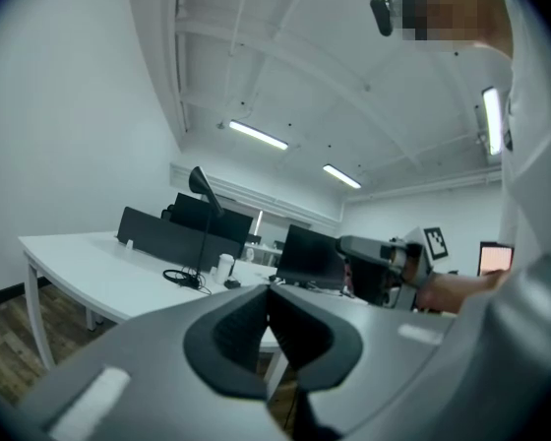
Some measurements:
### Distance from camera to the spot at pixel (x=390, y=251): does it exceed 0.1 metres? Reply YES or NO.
YES

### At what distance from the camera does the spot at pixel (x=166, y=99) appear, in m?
approximately 1.73 metres

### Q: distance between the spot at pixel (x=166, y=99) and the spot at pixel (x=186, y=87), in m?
approximately 0.60 metres

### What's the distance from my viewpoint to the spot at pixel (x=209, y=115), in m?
approximately 2.79 metres

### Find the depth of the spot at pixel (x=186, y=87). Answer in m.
approximately 1.98 metres

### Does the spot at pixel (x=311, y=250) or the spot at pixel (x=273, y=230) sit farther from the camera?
the spot at pixel (x=273, y=230)

